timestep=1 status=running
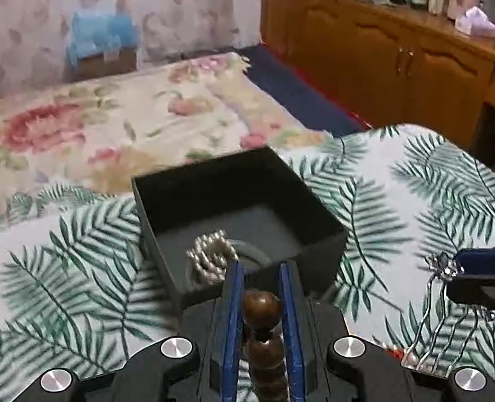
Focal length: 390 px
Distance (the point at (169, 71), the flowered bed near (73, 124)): 18 in.
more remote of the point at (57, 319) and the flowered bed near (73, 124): The flowered bed near (73, 124).
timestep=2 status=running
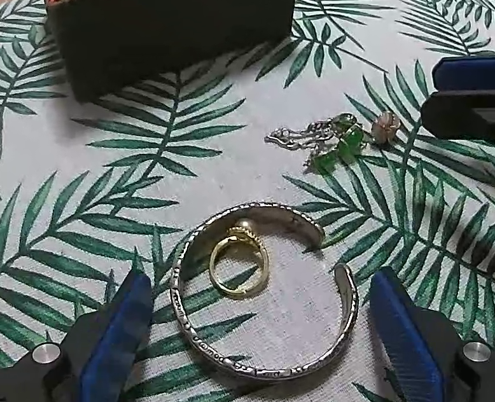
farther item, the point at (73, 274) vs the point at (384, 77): The point at (384, 77).
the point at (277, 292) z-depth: 5 in.
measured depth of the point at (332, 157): 6 in.
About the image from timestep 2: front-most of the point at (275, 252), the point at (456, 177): The point at (275, 252).
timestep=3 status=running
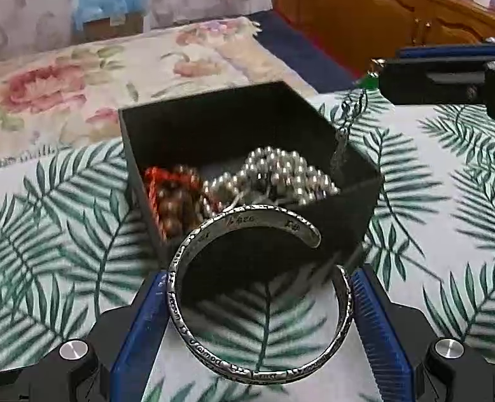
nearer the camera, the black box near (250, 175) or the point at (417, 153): The black box near (250, 175).
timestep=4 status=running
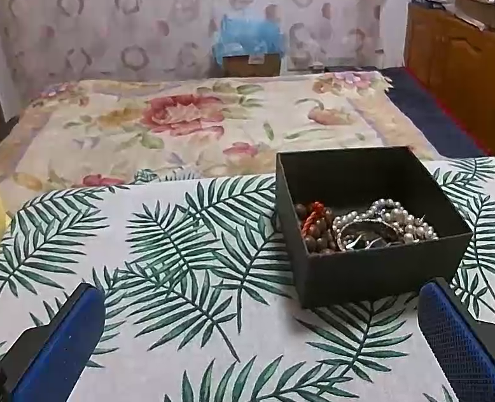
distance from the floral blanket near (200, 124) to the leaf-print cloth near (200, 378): 39 in.
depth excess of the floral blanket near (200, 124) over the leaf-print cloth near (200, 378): 36 in.
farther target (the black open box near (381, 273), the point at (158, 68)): The point at (158, 68).
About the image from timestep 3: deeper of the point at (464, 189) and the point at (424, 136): The point at (424, 136).
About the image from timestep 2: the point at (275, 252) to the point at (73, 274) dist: 3 in.
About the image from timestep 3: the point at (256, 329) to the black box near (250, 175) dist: 4 in.
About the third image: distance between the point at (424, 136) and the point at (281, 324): 10 in.
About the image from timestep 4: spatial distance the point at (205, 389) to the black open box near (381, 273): 6 in.
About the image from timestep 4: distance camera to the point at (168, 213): 14 in.
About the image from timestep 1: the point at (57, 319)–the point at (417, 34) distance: 60 in.
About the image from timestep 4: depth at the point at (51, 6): 68 in.
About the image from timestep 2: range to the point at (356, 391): 4 in.
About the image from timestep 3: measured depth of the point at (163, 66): 43 in.
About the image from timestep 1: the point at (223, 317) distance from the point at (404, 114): 64 in.
